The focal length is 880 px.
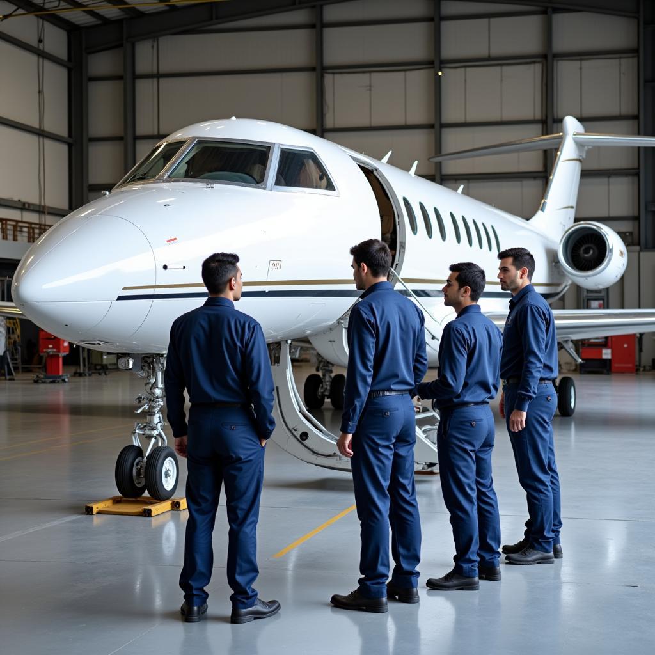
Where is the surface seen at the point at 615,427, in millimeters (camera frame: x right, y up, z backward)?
(4145, -1443, -12711)

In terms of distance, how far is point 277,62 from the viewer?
102 feet

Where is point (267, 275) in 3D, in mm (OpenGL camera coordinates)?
(-498, 429, -7258)

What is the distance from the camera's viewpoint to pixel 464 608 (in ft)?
15.0

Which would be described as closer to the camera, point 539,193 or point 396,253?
point 396,253

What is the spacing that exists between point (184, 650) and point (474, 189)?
27.5 meters

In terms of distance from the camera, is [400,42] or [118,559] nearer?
[118,559]

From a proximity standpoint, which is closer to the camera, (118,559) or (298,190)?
(118,559)

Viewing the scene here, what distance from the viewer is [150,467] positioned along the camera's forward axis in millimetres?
7145

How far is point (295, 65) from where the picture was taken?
3097 cm

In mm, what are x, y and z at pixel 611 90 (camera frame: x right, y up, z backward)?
(9326, 7791, -28984)

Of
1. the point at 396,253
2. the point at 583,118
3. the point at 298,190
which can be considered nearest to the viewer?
the point at 298,190

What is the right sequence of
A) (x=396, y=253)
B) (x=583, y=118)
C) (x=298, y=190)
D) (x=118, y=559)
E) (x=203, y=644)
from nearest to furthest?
1. (x=203, y=644)
2. (x=118, y=559)
3. (x=298, y=190)
4. (x=396, y=253)
5. (x=583, y=118)

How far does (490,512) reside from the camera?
5113mm

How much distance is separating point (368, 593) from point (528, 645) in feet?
2.86

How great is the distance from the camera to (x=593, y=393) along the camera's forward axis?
19.3 metres

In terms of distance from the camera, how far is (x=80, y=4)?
98.8 ft

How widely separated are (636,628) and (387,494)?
1359 mm

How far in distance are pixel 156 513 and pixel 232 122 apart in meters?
3.63

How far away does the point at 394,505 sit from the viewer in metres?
4.68

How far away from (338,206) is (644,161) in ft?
76.9

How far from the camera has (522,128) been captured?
29547mm

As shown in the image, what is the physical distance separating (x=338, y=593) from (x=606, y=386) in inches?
715
